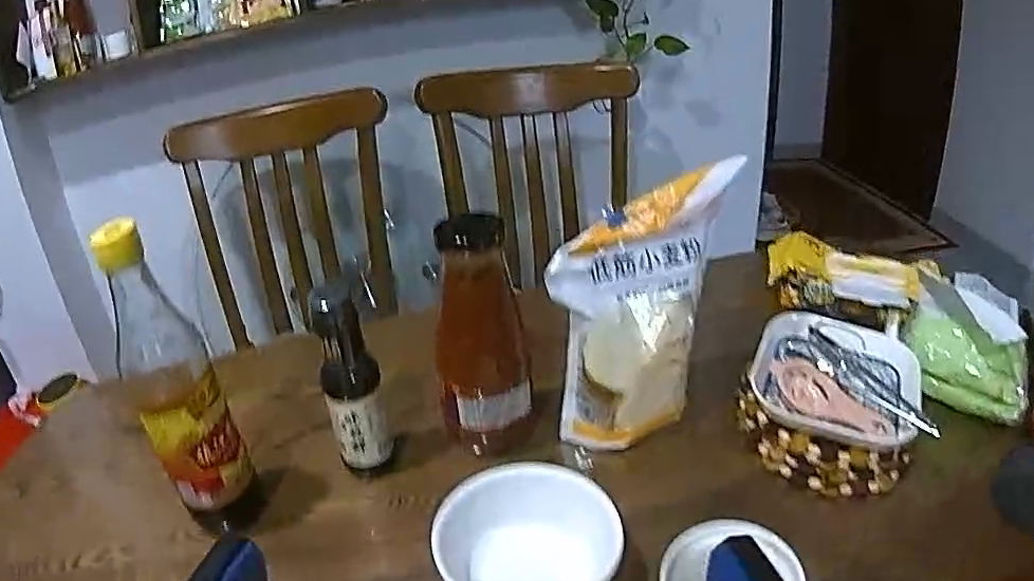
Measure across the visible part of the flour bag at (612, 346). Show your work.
Real size ~ 20.8 cm
Edge pixels: (586, 451), (653, 189)
Size in the image = sqrt((653 - 586)**2 + (451 - 189)**2) = 270 px
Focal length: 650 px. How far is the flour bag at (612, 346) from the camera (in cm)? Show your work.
Depth = focal length * real size / size in the image = 650 * 20.8 / 270 = 50.1 cm
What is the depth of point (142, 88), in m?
1.141
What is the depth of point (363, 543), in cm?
45.1
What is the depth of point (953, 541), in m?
0.392
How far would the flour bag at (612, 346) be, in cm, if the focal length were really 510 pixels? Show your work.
Depth = focal length * real size / size in the image = 510 * 20.8 / 270 = 39.3 cm
